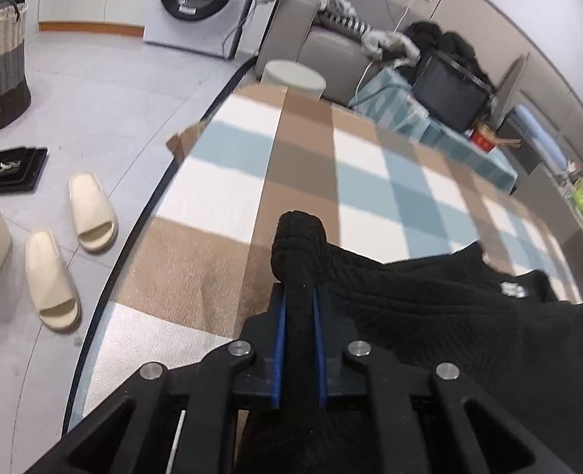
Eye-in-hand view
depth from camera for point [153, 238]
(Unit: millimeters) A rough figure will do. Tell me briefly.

192 mm or so.

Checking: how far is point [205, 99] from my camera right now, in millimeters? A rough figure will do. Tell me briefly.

About 1346 mm from the camera.

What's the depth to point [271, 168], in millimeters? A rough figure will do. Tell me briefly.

279 mm, roughly.

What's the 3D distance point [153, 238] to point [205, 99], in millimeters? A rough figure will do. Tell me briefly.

I'd say 1404 mm.

